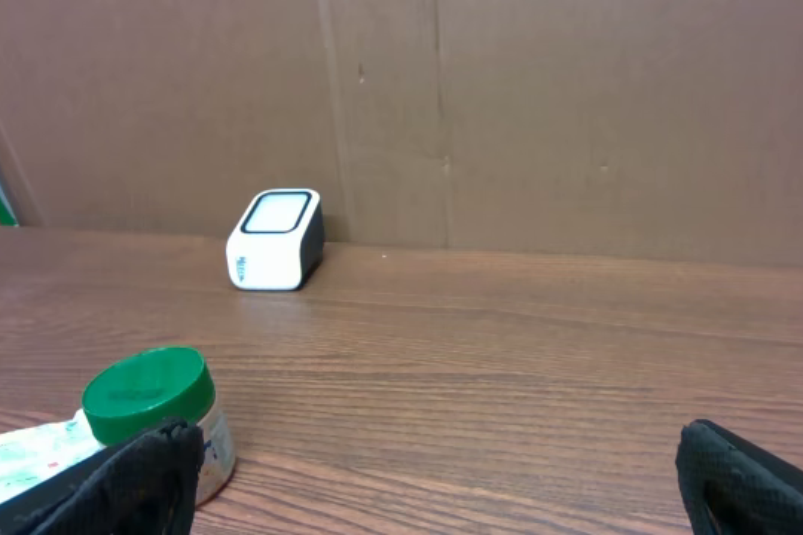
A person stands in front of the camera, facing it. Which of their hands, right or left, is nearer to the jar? right
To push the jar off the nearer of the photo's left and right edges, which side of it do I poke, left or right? right
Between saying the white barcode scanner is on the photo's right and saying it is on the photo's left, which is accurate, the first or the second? the second
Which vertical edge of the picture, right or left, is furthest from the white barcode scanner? right
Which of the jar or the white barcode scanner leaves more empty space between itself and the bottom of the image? the white barcode scanner
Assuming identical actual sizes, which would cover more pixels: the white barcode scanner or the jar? the jar
